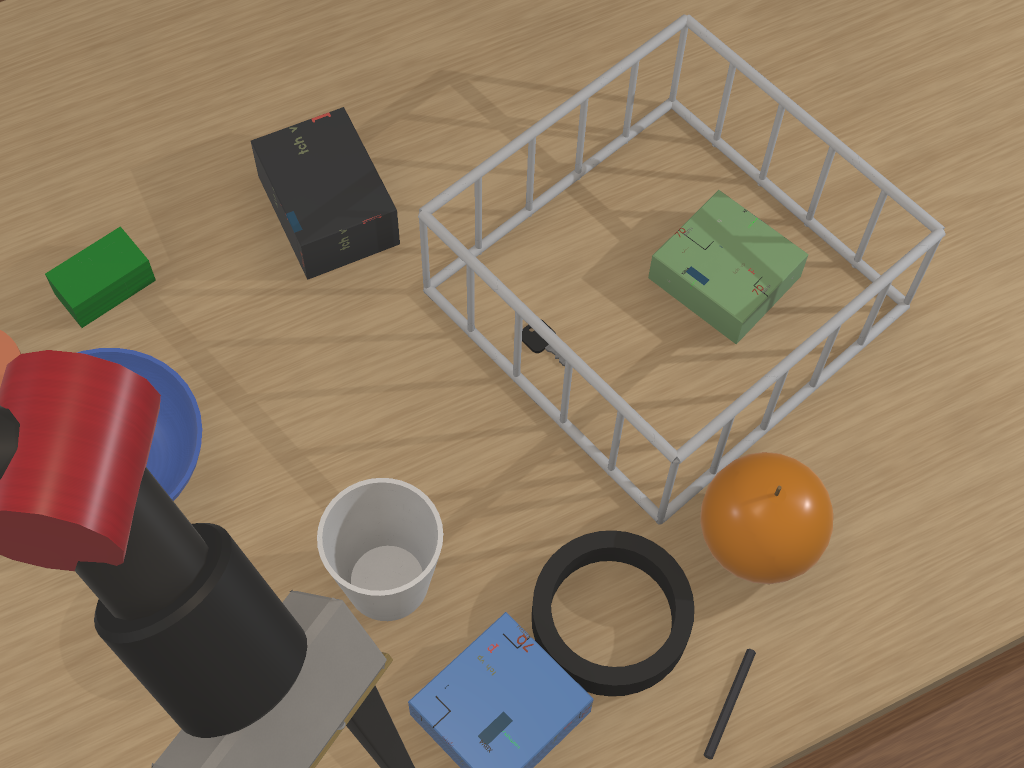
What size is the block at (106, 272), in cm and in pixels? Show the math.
True span: about 6.2 cm
Endpoints: (61, 302), (140, 251)
Span in the image = sqrt((140 - 61)^2 + (302 - 251)^2) = 94 px
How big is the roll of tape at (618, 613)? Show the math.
True span: about 10.1 cm
Endpoints: (556, 551), (673, 668)
Span in the image = sqrt((673 - 556)^2 + (668 - 551)^2) = 165 px
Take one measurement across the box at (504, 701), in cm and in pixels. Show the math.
True span: about 8.3 cm
Endpoints: (449, 755), (551, 657)
Span in the image = sqrt((551 - 449)^2 + (755 - 657)^2) = 141 px
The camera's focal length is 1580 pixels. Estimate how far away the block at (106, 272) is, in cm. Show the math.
Distance from the camera = focal length * true span / span in the image = 1580 * 6.2 / 94 = 104.2 cm
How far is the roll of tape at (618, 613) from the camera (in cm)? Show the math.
Distance from the camera = focal length * true span / span in the image = 1580 * 10.1 / 165 = 96.7 cm
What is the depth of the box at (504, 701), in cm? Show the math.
Distance from the camera = focal length * true span / span in the image = 1580 * 8.3 / 141 = 93.0 cm
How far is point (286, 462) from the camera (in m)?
1.024
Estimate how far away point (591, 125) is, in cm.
114.9
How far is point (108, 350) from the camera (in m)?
1.012
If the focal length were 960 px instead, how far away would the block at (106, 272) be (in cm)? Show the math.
Distance from the camera = focal length * true span / span in the image = 960 * 6.2 / 94 = 63.3 cm
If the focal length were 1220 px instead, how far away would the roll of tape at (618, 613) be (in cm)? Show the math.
Distance from the camera = focal length * true span / span in the image = 1220 * 10.1 / 165 = 74.7 cm
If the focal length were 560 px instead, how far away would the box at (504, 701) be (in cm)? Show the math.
Distance from the camera = focal length * true span / span in the image = 560 * 8.3 / 141 = 33.0 cm
